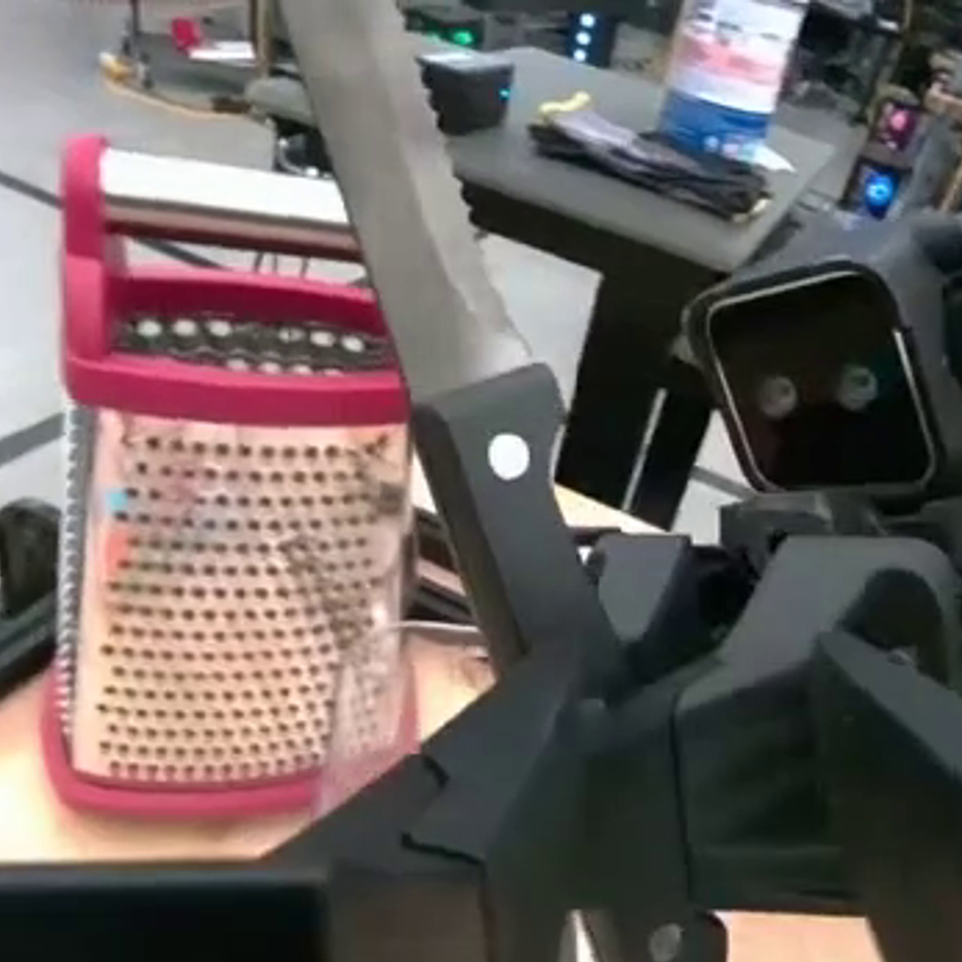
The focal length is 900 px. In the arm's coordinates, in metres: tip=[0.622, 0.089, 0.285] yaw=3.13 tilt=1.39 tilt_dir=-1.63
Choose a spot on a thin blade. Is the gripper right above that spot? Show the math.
Thin blade: pixel (461, 345)
Going straight down, the gripper lands at: (663, 730)
Gap right in the picture ≈ -0.035 m
Gap up in the picture ≈ 0.024 m
Picture right, in the arm's axes = (cos(yaw), sin(yaw)) = (cos(3.13), sin(3.13)) = (-1.000, 0.012)
Picture up, in the arm's axes = (-sin(yaw), cos(yaw)) = (-0.012, -1.000)
Move = gap right × picture right + gap up × picture up = -0.035 × (-1.000, 0.012) + 0.024 × (-0.012, -1.000) = (0.035, -0.024) m
Goal = tip + move = (0.622, 0.089) + (0.035, -0.024) = (0.657, 0.065) m
Length of the move = √(0.035² + (-0.024)²) = 0.042 m
Lined up (within 0.02 m)? 0.042 ≥ 0.02, so no
